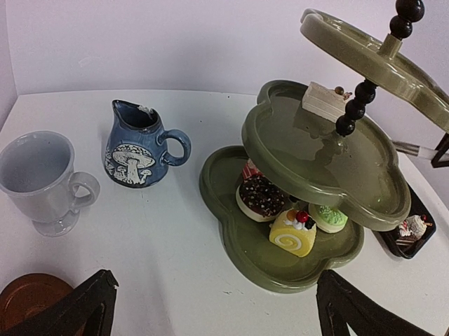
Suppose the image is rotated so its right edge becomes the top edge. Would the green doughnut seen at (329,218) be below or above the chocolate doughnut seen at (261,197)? Above.
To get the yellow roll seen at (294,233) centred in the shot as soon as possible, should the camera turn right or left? Right.
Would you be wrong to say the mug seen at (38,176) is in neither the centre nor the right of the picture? No.
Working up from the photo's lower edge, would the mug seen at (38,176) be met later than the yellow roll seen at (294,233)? Yes.
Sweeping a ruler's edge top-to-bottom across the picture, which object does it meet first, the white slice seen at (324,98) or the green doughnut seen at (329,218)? The white slice.
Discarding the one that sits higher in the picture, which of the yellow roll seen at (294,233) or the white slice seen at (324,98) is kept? The yellow roll.
